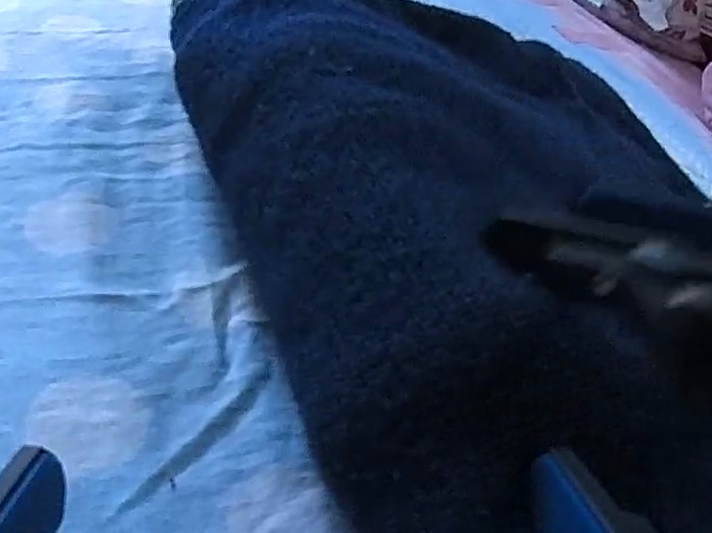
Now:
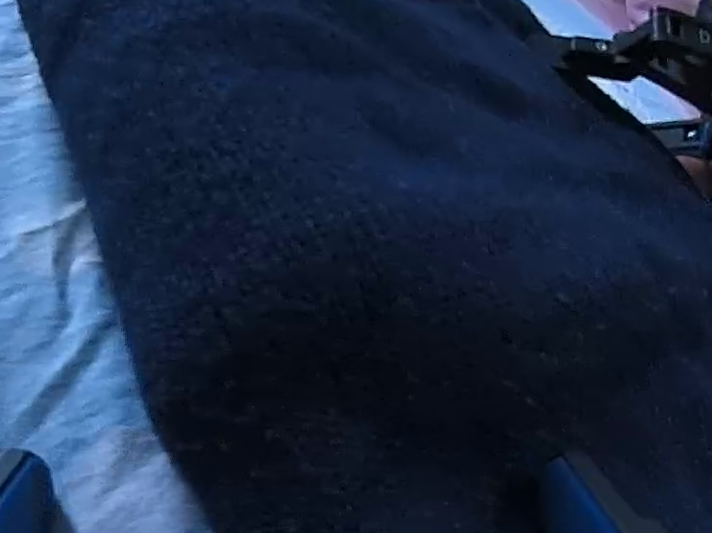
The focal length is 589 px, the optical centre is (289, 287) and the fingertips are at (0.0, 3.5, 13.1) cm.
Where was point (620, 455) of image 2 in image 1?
[691, 500]
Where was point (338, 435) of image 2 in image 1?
[488, 466]
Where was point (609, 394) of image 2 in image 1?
[691, 448]
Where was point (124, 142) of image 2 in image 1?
[305, 220]
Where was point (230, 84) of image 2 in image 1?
[396, 180]
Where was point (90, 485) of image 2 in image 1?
[247, 511]
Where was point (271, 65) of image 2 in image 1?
[427, 167]
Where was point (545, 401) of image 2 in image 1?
[640, 450]
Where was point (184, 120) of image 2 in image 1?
[361, 208]
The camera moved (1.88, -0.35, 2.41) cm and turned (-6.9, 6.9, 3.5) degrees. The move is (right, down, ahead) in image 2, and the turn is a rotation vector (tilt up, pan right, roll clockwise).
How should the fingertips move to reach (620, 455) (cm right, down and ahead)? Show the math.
In image 1: (691, 500)
Lens distortion: too large to triangulate
Depth by eye ≈ 11.4 cm
Right of the camera ≈ 7.5 cm
Down from the camera ≈ 3.8 cm
Offset = (right, down, depth) - fingertips = (7.5, 3.8, 11.4) - (0.0, 3.5, 13.1) = (7.5, 0.3, -1.7) cm
Between the fingers? no
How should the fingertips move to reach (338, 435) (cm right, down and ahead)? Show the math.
In image 1: (488, 466)
Lens distortion: too large to triangulate
Depth by eye ≈ 10.3 cm
Right of the camera = (x - centre x) · depth / focal length = (338 - 289) · 10.3 / 589 = 0.9 cm
Down from the camera = (y - centre y) · depth / focal length = (435 - 287) · 10.3 / 589 = 2.6 cm
Offset = (right, down, depth) - fingertips = (0.9, 2.6, 10.3) - (0.0, 3.5, 13.1) = (0.9, -0.9, -2.8) cm
Between the fingers? maybe
